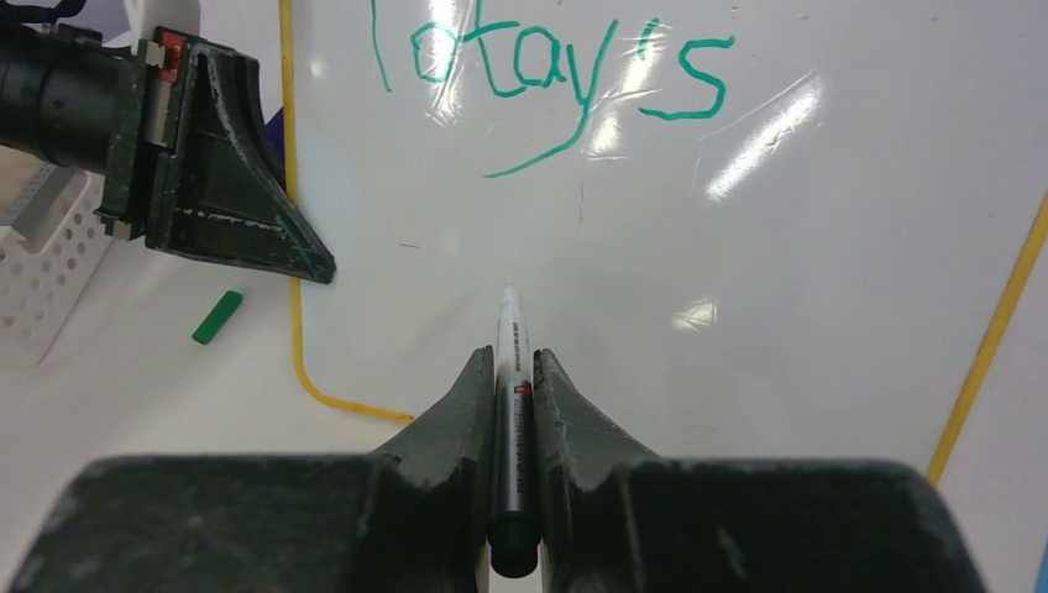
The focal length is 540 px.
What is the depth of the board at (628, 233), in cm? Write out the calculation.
Real size ≈ 32.0 cm
Opposite edges: (319, 233), (1026, 233)
Apparent size = 1026 - 319 = 707 px
Distance from the camera = focal length · real size / apparent size = 540 · 32.0 / 707 = 24.4 cm
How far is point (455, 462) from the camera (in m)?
0.074
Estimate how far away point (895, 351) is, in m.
0.226
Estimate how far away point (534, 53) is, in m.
0.240
